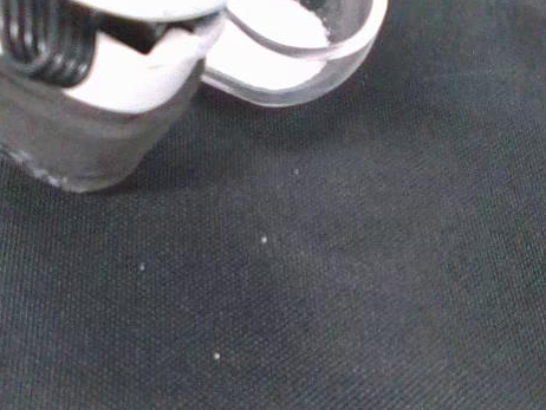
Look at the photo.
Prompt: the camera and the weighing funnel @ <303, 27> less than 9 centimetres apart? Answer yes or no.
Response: no

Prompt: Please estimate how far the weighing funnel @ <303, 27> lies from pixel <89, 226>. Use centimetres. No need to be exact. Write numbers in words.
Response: six centimetres

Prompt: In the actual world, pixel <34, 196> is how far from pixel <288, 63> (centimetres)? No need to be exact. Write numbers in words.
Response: five centimetres

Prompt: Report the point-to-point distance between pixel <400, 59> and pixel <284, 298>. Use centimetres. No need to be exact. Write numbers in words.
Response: six centimetres

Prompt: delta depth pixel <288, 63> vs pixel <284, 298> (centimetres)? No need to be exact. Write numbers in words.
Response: two centimetres

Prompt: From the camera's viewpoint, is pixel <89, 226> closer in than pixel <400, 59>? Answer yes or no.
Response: yes

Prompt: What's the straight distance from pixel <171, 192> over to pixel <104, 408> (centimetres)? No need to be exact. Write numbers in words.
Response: four centimetres

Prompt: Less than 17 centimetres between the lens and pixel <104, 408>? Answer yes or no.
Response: yes

